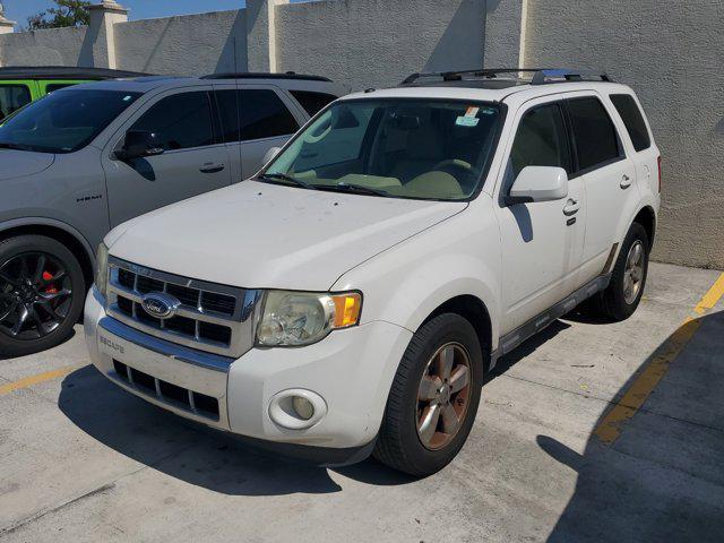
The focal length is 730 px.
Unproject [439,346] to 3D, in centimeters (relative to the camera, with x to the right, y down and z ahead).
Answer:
(36, 35, 341)

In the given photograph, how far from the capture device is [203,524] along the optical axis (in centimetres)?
324

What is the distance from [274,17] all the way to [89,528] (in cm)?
871

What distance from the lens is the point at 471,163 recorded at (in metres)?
4.10

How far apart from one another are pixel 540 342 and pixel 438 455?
7.30 ft

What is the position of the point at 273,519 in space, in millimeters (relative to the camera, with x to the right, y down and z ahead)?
(-398, 1112, 3285)

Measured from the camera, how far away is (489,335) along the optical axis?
12.9 feet

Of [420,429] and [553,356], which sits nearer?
[420,429]

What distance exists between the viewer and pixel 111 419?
4.20m

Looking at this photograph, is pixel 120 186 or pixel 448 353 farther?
pixel 120 186

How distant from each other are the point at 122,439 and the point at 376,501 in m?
1.48

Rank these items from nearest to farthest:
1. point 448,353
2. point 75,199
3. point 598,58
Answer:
1. point 448,353
2. point 75,199
3. point 598,58

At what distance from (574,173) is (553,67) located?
3.75 m

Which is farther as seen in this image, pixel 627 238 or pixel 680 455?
pixel 627 238

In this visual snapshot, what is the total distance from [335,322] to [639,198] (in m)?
3.49

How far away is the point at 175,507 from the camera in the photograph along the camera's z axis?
3.37 m

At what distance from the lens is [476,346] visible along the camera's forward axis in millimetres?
3736

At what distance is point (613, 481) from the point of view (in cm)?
361

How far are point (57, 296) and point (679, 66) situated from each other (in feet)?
20.1

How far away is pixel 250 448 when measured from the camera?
10.5 feet

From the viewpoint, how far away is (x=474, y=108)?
4.31 meters

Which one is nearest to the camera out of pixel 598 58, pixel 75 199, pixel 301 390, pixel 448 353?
pixel 301 390

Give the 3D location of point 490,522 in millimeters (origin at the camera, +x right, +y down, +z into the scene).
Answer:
(575, 1121, 3283)
